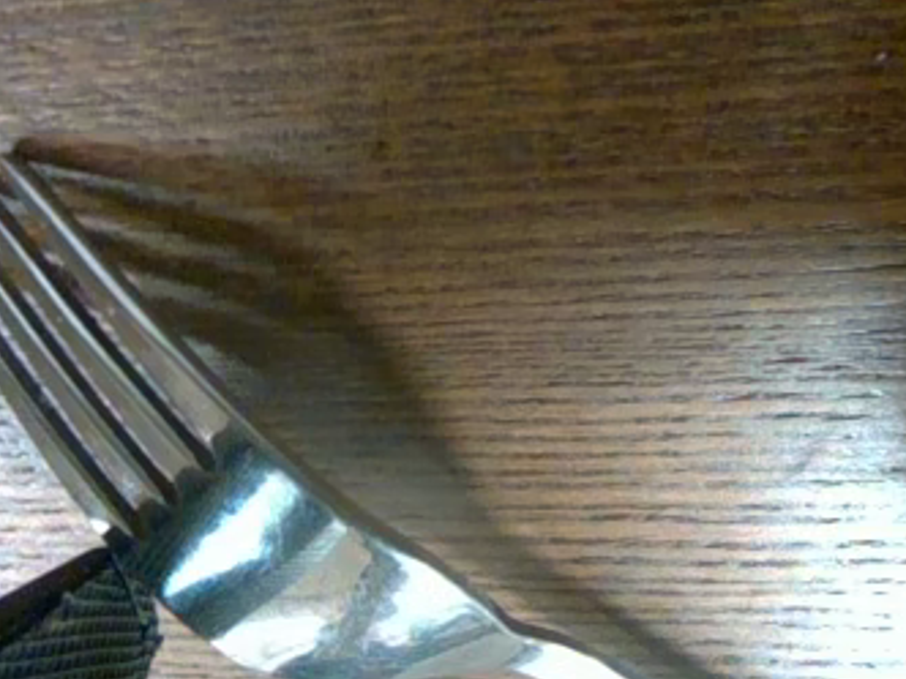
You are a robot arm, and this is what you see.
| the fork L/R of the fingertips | left |
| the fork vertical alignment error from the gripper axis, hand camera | 9 mm up |
